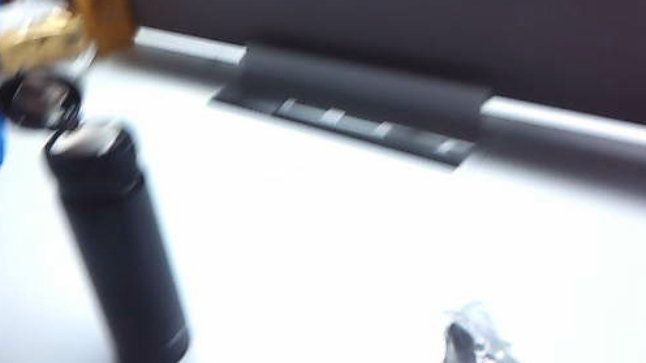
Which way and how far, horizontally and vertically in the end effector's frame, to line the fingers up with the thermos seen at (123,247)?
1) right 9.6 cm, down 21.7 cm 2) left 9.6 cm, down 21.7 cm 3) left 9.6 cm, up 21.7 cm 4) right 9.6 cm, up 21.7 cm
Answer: 2)
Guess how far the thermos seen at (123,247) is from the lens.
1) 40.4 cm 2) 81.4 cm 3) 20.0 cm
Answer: 1)
